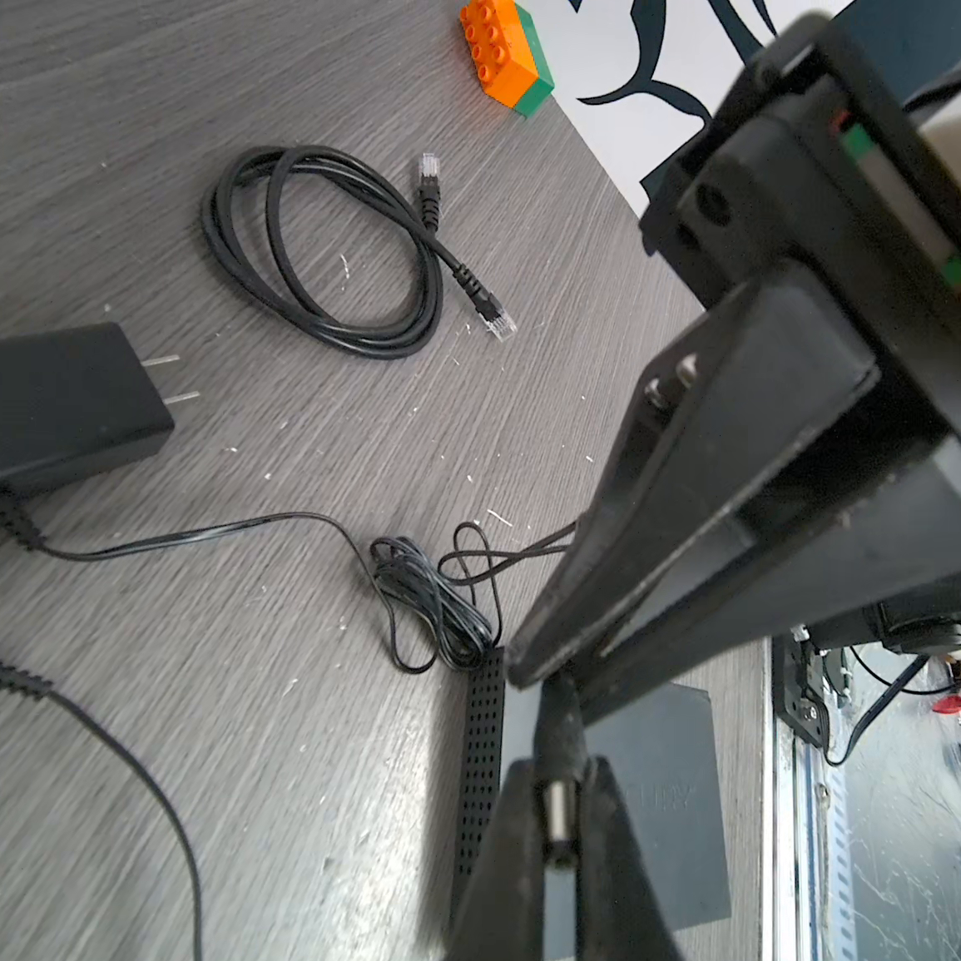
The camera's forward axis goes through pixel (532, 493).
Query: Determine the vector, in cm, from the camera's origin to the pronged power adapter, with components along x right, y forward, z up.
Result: (-13.7, 14.6, 1.5)
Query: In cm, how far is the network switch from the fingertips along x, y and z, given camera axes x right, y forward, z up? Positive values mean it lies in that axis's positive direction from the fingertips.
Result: (5.4, 18.5, -9.0)
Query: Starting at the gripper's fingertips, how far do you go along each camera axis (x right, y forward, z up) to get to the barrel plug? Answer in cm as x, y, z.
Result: (0.1, -1.5, 0.8)
